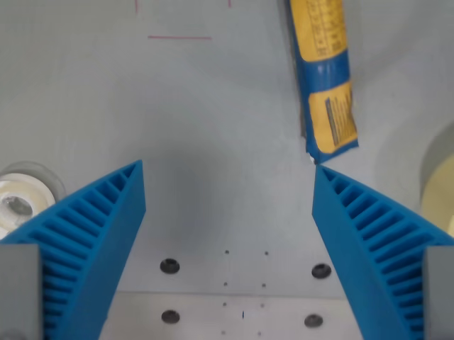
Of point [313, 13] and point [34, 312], point [313, 13] is lower.
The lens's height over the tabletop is 12.8 in.
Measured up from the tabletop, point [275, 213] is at 0.0 in.
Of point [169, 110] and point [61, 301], point [61, 301] is higher.
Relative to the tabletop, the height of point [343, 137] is 1.0 in.
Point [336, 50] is 1.3 in above the tabletop.
